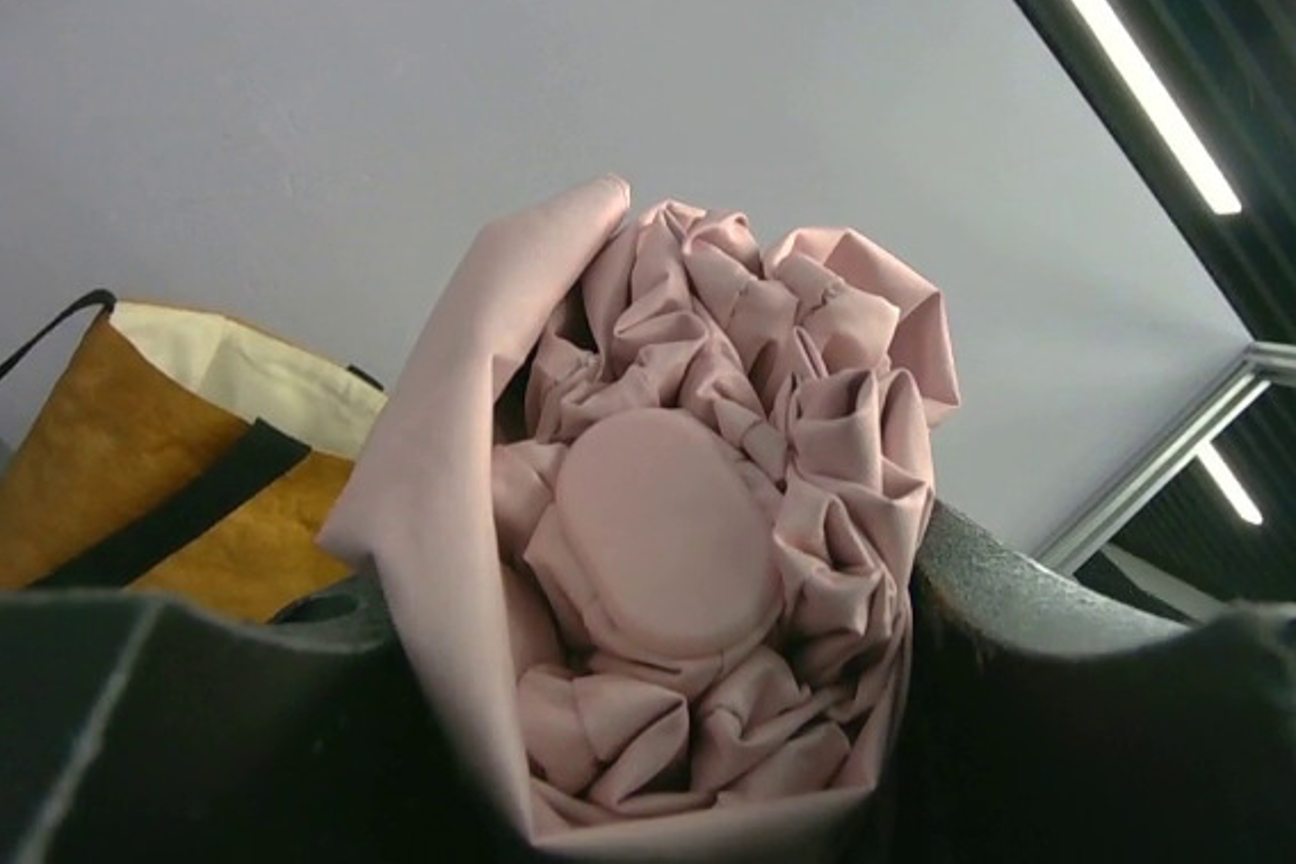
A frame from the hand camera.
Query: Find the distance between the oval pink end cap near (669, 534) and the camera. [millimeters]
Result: Approx. 86 millimeters
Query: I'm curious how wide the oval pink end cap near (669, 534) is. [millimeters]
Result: Approx. 17 millimeters
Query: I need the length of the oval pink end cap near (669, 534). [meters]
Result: Approx. 0.025 meters
